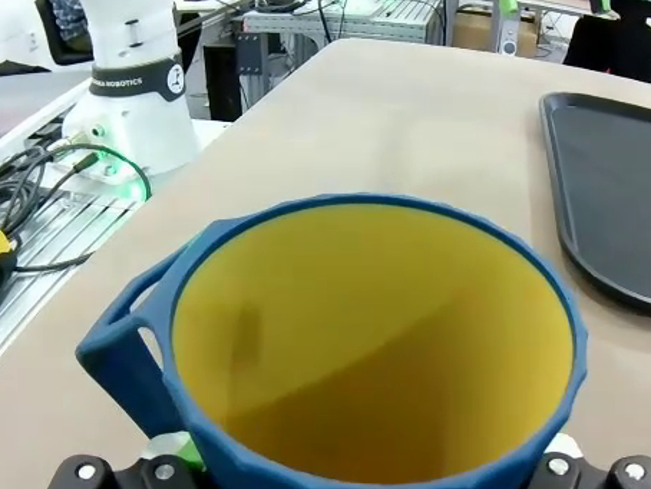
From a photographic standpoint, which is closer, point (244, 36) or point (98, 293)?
point (98, 293)

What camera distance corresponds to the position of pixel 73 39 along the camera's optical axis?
7.005ft

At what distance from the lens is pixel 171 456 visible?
96 mm

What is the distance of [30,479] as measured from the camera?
17.6cm

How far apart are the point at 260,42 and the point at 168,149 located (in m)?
1.168

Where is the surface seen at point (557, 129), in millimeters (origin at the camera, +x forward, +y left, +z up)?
(446, -216, 109)

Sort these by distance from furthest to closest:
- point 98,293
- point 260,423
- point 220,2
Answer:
point 220,2, point 98,293, point 260,423

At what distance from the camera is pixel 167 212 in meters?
0.338

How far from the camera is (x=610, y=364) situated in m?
0.224

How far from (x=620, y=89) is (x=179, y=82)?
568mm

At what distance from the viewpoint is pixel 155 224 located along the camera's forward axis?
326 mm

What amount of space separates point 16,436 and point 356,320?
17.2cm

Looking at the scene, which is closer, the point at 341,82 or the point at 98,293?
the point at 98,293

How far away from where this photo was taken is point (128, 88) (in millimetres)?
579

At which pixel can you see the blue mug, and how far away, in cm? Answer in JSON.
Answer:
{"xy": [376, 360], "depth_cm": 13.7}

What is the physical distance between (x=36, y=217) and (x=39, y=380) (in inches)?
17.87

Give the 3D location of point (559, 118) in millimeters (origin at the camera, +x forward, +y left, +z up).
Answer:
(471, -232, 127)

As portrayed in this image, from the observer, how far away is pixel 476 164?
1.287ft
